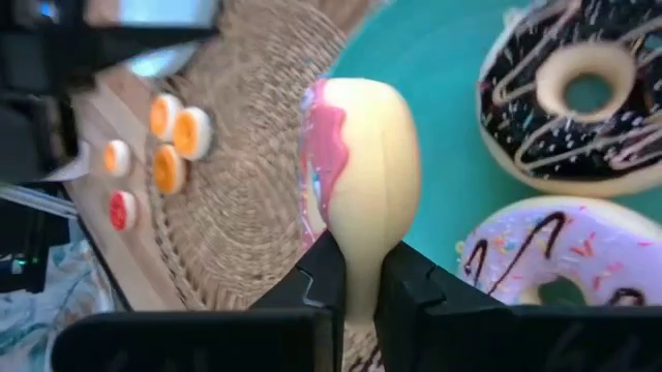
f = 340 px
Q1. left or right for the lilac-white donut at [564, 262]
Reply in plain English.
A1. To reach the lilac-white donut at [564, 262], the hand has to go right.

Q2. Vertically, in the tool's frame, how far is it from the tool tip's line to the pink-frosted donut at [356, 177]? Roughly is fine. Reply in plain English.
A2. In the gripper's frame, the pink-frosted donut at [356, 177] sits relative to its pointing line, up or down, at 3 cm up.

Q3. In its own camera frame, must the tool tip rise or drop to point straight at the lilac-white donut at [564, 262]? Reply in plain English.
A3. For the jaws to point directly at the lilac-white donut at [564, 262], the camera frame direction is down.

Q4. gap between jaw tips and the dark brown donut at [579, 93]? Roughly is fine. Reply in plain English.
A4. Distance from the claw tips to the dark brown donut at [579, 93] is estimated at 10 cm.

